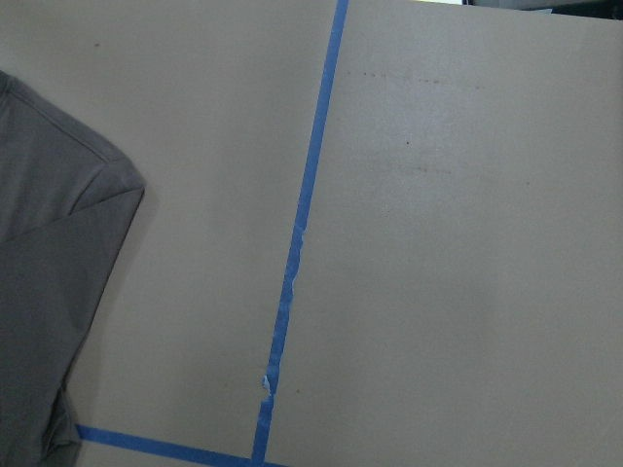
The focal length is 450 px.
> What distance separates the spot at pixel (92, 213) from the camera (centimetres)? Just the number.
37.4
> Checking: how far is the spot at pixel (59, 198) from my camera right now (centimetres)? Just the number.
38.2
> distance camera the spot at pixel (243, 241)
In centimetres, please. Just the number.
36.4
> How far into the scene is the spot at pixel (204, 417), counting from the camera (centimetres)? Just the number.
33.6
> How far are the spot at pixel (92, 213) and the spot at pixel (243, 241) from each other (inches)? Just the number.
5.1
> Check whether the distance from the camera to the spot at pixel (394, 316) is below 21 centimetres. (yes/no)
no
